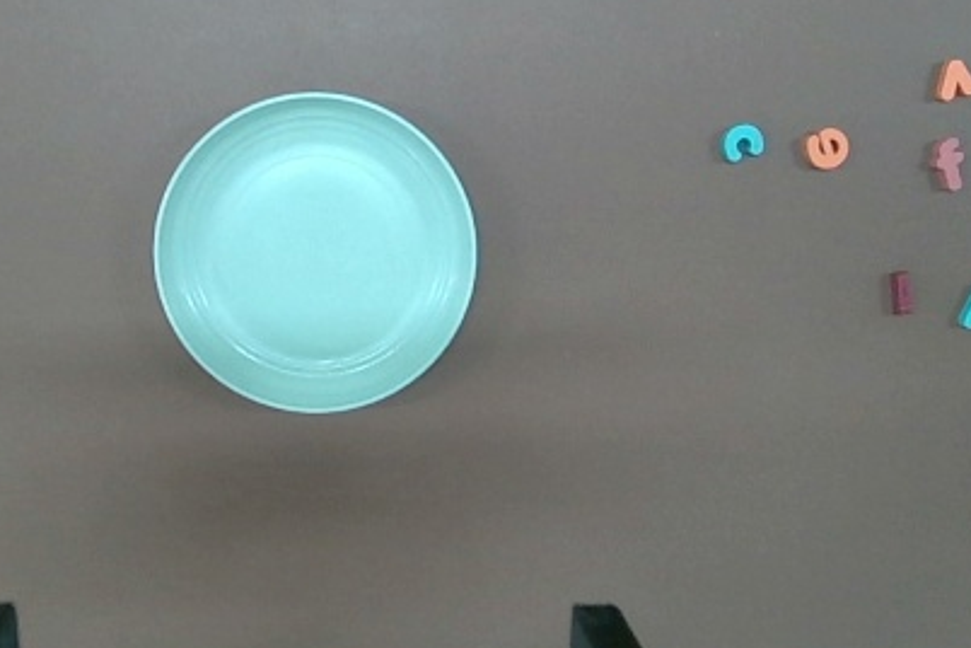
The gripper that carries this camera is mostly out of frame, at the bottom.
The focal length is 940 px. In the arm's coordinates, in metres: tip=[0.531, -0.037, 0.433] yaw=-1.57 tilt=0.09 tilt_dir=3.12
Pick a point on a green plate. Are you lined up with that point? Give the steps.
Green plate: pixel (312, 252)
Spot straight below the gripper: (340, 244)
Gap right in the picture ≈ -0.017 m
Gap up in the picture ≈ -0.004 m
Picture right, in the arm's axes = (cos(yaw), sin(yaw)) = (cos(-1.57), sin(-1.57)) = (0.001, -1.000)
Picture up, in the arm's axes = (-sin(yaw), cos(yaw)) = (1.000, 0.001)
Move = gap right · picture right + gap up · picture up = -0.017 · (0.001, -1.000) + (-0.004) · (1.000, 0.001) = (-0.004, 0.017) m
Target = tip + move = (0.531, -0.037) + (-0.004, 0.017) = (0.527, -0.020) m
Distance to move = √((-0.004)² + 0.017²) = 0.017 m
Lined up (within 0.02 m)? 0.017 < 0.02, so yes
